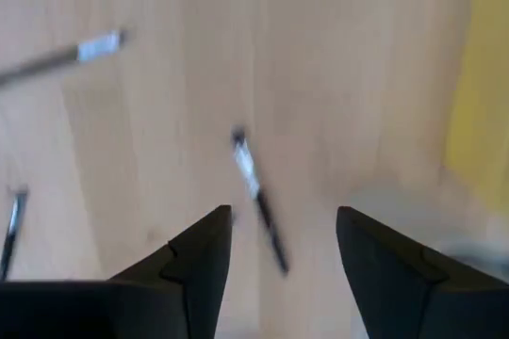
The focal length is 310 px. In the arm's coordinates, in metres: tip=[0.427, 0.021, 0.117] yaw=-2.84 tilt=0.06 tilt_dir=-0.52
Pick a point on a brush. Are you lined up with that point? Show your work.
Brush: pixel (260, 202)
Spot straight below the gripper: (280, 139)
Gap right in the image ≈ -0.014 m
Gap up in the image ≈ -0.051 m
Image right, in the arm's axes = (cos(yaw), sin(yaw)) = (cos(-2.84), sin(-2.84)) = (-0.955, -0.297)
Image up, in the arm's axes = (-sin(yaw), cos(yaw)) = (0.297, -0.955)
Move = gap right · image right + gap up · image up = -0.014 · (-0.955, -0.297) + (-0.051) · (0.297, -0.955) = (-0.002, 0.053) m
Target = tip + move = (0.427, 0.021) + (-0.002, 0.053) = (0.425, 0.074) m
Distance to move = √((-0.002)² + 0.053²) = 0.053 m
Lined up (within 0.02 m)? 0.053 ≥ 0.02, so no
